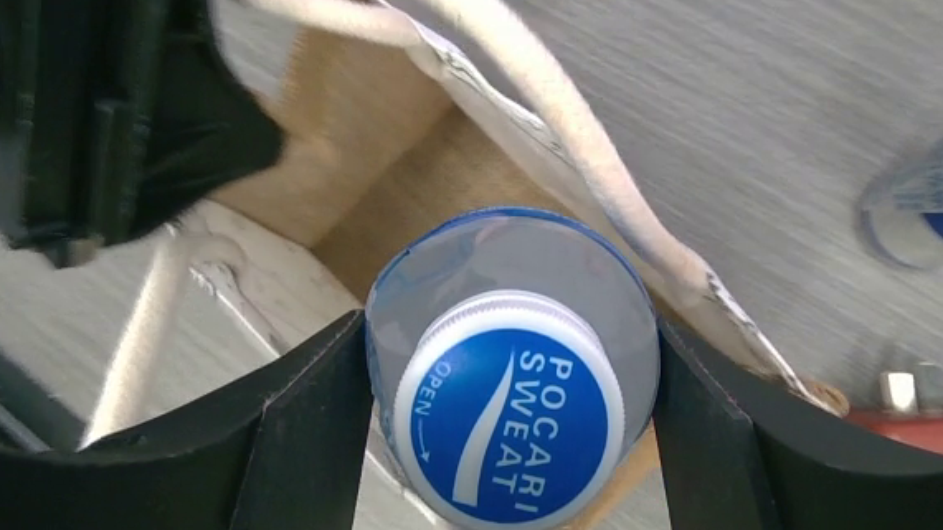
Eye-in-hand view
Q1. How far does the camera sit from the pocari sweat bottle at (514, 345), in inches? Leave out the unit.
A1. 4.0

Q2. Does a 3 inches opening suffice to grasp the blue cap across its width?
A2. yes

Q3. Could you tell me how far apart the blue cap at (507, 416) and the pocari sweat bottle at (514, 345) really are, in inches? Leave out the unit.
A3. 0.5

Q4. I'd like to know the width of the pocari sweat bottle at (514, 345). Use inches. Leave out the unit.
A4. 2.1

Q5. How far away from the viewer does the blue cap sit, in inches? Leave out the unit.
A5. 4.0

